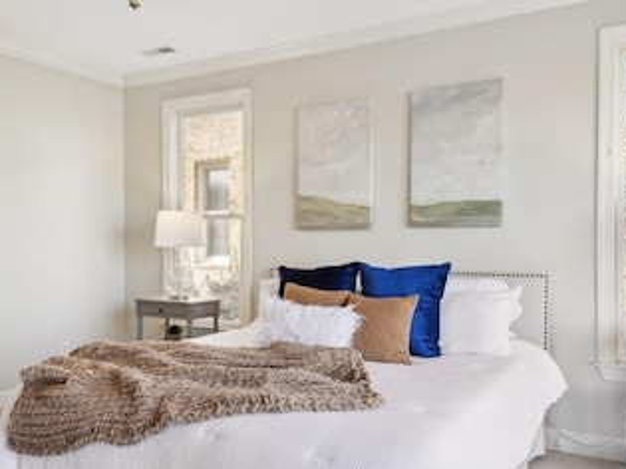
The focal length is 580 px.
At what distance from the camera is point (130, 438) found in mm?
2079

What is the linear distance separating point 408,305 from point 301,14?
6.58ft

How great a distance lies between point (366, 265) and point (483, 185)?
0.88 m

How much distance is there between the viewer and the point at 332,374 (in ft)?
7.81

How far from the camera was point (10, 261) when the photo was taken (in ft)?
14.7

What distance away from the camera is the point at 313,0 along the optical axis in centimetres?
356

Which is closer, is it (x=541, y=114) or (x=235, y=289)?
(x=541, y=114)

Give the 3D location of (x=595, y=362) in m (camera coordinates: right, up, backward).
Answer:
(1.59, -0.72, -3.12)

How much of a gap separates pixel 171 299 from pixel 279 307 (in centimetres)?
148

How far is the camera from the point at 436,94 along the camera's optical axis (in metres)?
3.68

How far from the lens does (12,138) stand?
451 cm

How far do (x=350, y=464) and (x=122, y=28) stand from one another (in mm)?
3490

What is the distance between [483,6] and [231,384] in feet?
8.77

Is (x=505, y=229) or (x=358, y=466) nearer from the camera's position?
(x=358, y=466)

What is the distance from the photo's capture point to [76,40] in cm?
438

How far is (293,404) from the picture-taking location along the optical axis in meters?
2.02

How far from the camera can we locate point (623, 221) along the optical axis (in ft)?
10.1

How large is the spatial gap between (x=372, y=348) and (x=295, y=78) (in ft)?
7.44

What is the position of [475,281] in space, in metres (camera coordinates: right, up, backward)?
(0.96, -0.27, -3.32)

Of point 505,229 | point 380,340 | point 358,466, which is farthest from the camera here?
point 505,229

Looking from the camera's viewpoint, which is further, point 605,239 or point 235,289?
point 235,289

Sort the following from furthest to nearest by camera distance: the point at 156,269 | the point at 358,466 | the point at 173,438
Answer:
the point at 156,269
the point at 173,438
the point at 358,466

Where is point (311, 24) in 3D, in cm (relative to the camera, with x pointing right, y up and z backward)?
(1, 139, -395)
